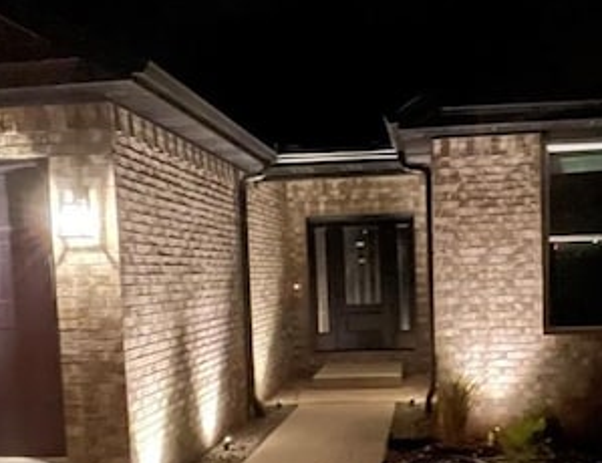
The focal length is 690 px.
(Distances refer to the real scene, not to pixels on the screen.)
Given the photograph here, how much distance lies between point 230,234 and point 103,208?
3381 millimetres

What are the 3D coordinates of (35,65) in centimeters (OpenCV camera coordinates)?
(-185, -114, 515)

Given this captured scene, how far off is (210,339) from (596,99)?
15.4ft

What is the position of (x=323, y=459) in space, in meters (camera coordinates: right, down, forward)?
(0.22, 2.21, 6.48)

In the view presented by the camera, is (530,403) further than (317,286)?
No

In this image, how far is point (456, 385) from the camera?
23.2 feet

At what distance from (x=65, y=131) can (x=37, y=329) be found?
62.7 inches

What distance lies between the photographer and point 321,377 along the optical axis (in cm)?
1020

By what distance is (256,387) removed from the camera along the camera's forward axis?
9577mm

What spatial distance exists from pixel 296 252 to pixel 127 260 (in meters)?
6.11

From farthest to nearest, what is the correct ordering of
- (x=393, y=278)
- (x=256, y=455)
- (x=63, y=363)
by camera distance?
(x=393, y=278)
(x=256, y=455)
(x=63, y=363)

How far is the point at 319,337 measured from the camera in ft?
39.1

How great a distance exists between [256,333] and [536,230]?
435cm

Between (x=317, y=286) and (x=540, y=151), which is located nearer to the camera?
(x=540, y=151)

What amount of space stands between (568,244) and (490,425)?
2.10 meters

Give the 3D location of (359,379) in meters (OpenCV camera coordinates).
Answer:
(0.86, 2.17, 9.91)

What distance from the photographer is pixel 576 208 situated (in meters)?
7.28

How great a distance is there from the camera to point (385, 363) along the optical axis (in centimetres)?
1076

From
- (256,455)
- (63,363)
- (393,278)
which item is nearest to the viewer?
(63,363)

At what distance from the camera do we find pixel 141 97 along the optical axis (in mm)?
5589

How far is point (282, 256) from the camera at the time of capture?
11.3 meters

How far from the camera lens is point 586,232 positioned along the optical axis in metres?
7.23

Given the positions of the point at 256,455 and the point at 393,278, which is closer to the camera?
the point at 256,455
